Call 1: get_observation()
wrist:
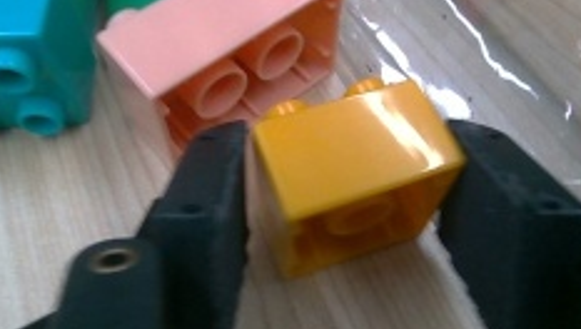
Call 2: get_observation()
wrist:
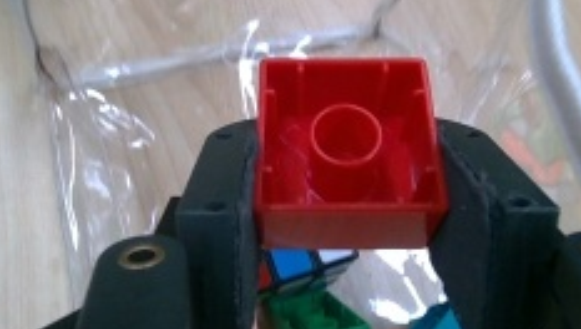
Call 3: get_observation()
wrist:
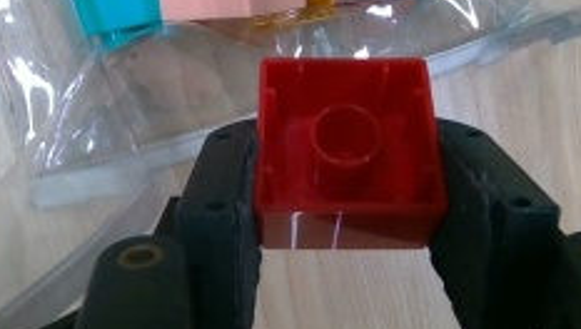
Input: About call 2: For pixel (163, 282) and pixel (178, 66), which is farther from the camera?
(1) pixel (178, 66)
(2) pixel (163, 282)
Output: 1
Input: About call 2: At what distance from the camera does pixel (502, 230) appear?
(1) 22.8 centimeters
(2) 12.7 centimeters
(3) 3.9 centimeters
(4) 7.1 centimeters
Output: 4
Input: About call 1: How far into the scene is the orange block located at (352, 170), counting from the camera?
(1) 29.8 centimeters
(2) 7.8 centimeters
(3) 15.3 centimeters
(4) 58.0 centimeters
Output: 2
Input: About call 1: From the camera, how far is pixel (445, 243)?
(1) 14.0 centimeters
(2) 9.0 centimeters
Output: 2
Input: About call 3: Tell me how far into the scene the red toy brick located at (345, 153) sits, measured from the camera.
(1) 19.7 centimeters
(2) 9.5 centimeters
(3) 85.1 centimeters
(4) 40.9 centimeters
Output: 2
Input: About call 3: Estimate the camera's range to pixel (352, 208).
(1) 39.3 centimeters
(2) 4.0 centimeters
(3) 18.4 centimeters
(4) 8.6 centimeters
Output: 4
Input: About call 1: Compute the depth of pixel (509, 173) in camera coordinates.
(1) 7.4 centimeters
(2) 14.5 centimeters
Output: 1
